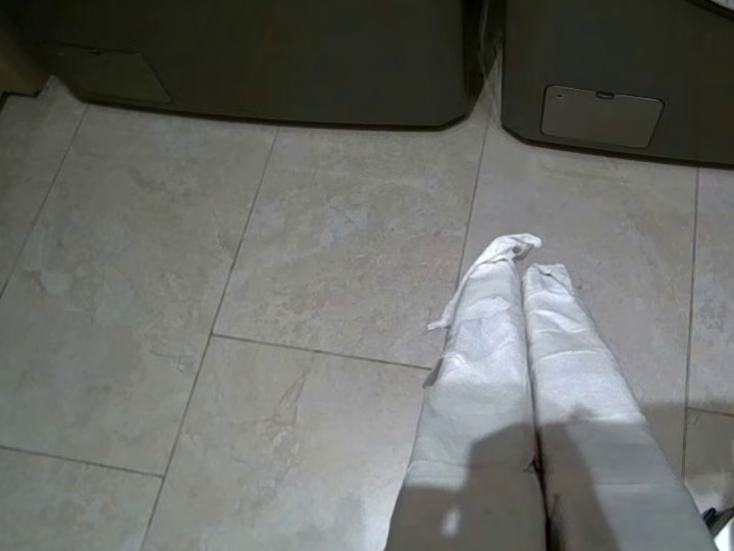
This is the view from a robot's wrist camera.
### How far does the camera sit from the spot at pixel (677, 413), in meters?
It's roughly 0.835 meters from the lens.

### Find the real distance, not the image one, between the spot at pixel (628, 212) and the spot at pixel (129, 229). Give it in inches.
Around 31.0 inches, point to point.

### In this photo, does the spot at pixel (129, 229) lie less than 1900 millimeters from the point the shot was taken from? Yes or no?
Yes

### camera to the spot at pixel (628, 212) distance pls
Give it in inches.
It's 38.5 inches away.

